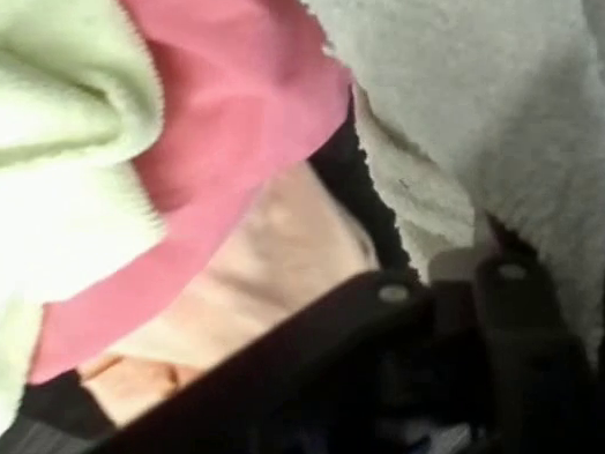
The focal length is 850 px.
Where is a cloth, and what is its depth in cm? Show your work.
Position in the image: (296, 248)
Edges: (81, 374), (343, 210)
Apparent size = √((343 − 81)² + (374 − 210)²) = 309 px
Real size ≈ 13.9 cm
Distance from the camera = focal length × real size ÷ apparent size = 850 × 13.9 ÷ 309 = 38.2 cm
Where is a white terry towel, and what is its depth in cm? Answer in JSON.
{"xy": [588, 41], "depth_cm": 14.4}
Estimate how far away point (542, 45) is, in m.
0.145
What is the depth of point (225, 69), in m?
0.280
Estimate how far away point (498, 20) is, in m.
0.148
